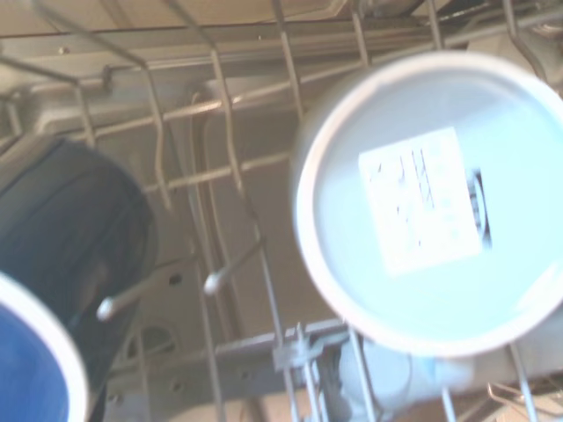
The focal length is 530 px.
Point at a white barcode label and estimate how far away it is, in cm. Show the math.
Location: (413, 178)
Opposite edges: (405, 141), (437, 264)
Size in pixels = sqrt((437 - 405)^2 + (264 - 141)^2) = 127 px
Actual size ≈ 3.6 cm
Distance from the camera = focal length * actual size / size in pixels = 530 * 3.6 / 127 = 15.0 cm
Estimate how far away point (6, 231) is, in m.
0.163
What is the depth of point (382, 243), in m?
0.148
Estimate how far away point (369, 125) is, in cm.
14.4
